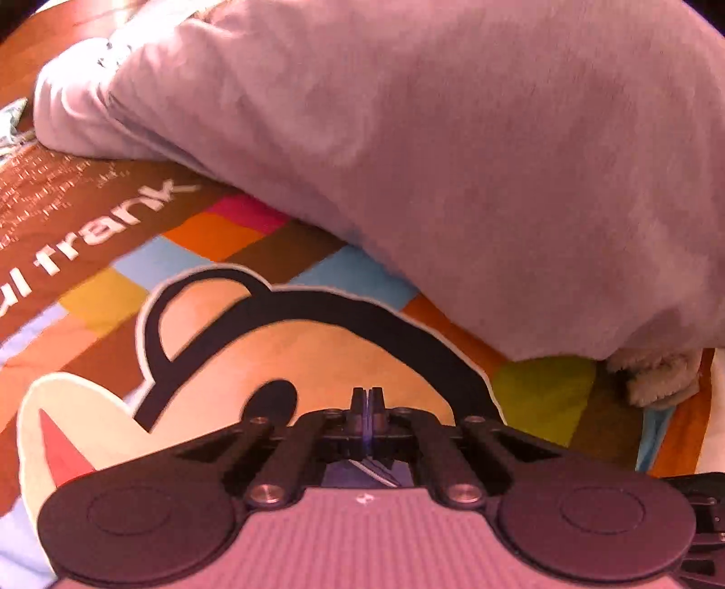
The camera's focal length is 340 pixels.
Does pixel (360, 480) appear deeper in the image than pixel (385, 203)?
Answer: No
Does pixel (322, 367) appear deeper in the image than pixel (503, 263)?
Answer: Yes
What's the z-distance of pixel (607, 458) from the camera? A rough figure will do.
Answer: Approximately 185 millimetres
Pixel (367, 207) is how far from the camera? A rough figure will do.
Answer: Approximately 196 millimetres
